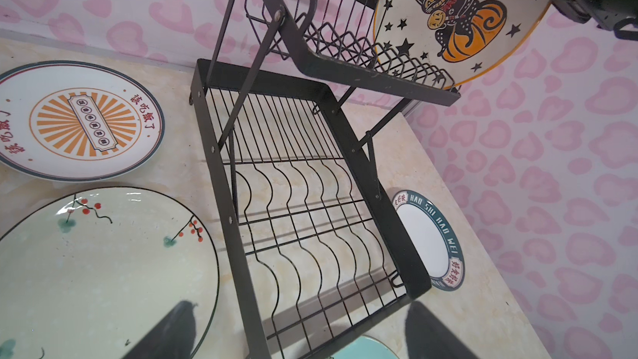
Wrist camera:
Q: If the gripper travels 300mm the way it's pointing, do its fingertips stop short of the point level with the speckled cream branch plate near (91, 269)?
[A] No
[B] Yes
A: [A] No
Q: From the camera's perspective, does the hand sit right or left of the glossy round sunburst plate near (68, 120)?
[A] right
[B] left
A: [A] right
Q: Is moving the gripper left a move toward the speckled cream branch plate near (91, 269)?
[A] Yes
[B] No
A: [A] Yes
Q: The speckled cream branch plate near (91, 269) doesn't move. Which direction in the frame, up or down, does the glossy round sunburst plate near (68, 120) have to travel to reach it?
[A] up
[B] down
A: [B] down
